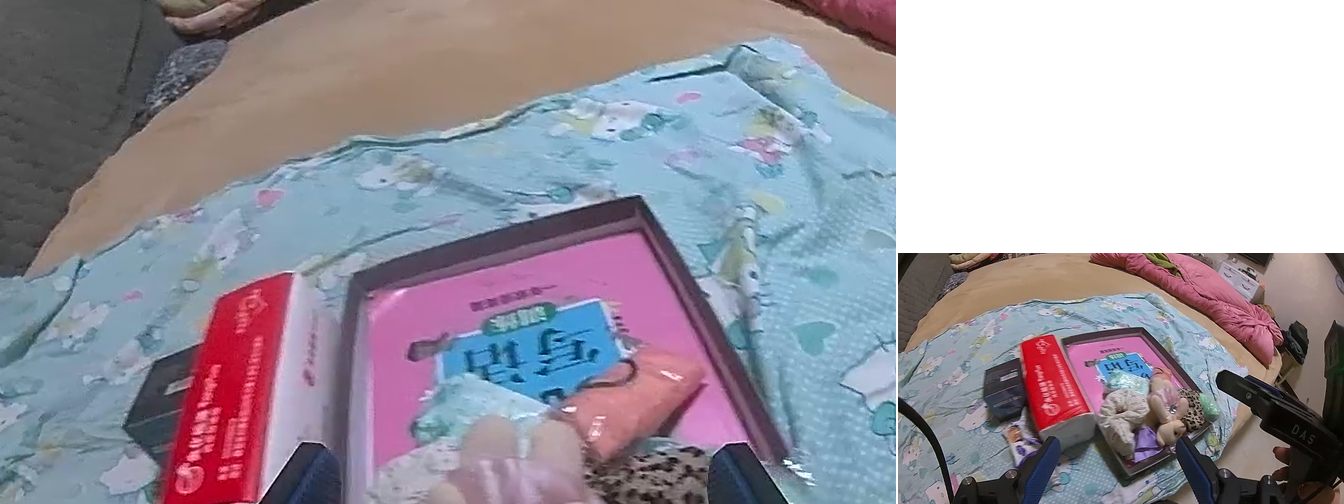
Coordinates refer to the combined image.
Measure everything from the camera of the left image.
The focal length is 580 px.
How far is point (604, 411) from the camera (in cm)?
27.4
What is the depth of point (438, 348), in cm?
38.5
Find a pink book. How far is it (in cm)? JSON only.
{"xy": [448, 340], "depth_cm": 39.0}
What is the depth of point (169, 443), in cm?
33.3
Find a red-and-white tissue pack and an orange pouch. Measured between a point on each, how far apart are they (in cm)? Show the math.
Red-and-white tissue pack: pixel (241, 405), depth ≈ 27.6 cm
Orange pouch: pixel (644, 396), depth ≈ 28.8 cm
Offset across the image ≈ 21.1 cm
Depth offset = 28.8 - 27.6 = 1.2 cm
Total distance = √(offset across the image² + depth offset²) = √(21.1² + 1.2²) = 21.1 cm
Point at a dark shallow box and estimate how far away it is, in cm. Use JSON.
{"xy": [673, 266], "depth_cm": 37.6}
